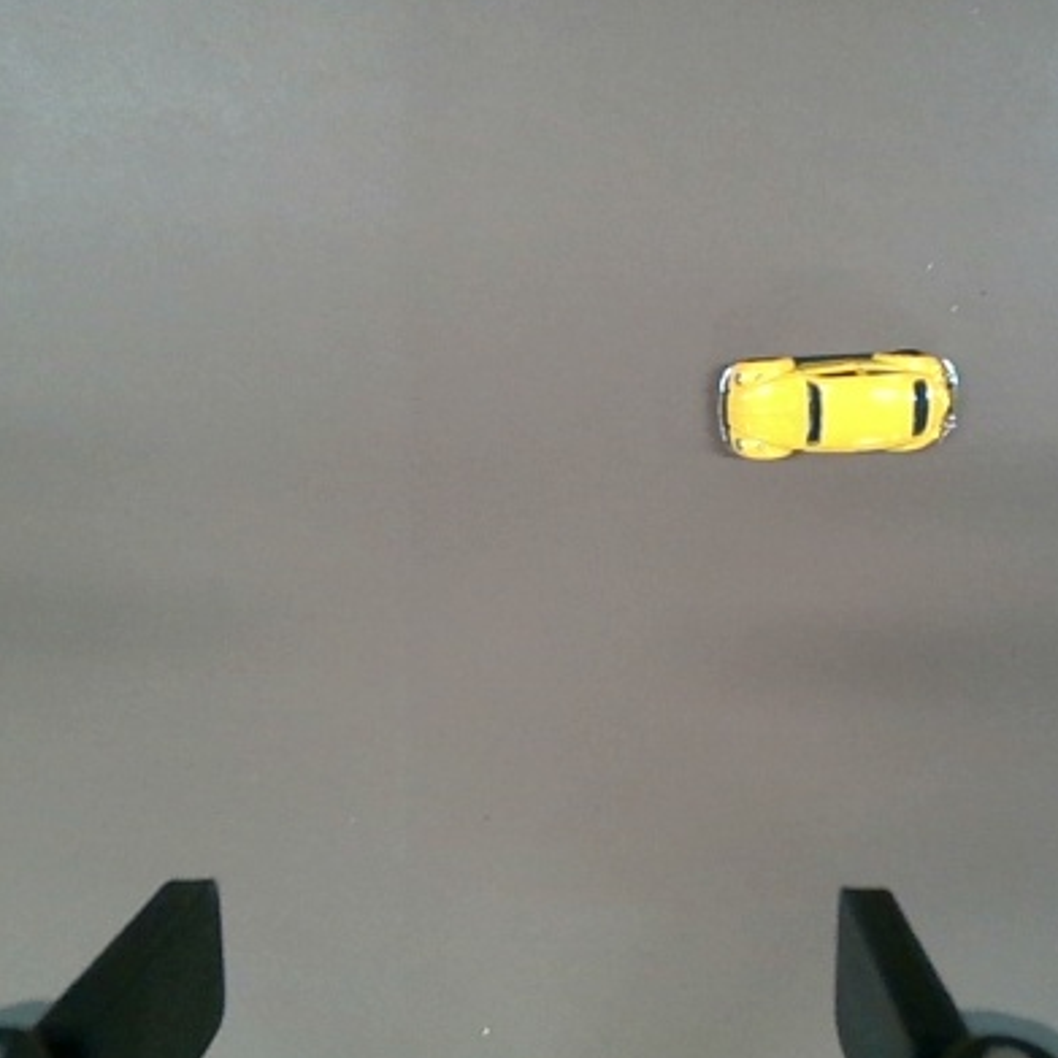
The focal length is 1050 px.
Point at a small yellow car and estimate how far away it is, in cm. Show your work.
Pixel: (837, 401)
Edges: (718, 410), (953, 400)
Size in pixels = √((953 - 718)² + (410 - 400)²) = 235 px
Actual size ≈ 11.0 cm
Depth = focal length × actual size / size in pixels = 1050 × 11.0 / 235 = 49.1 cm
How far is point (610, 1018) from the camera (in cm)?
61.7
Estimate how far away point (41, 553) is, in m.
0.540
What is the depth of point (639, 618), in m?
0.549
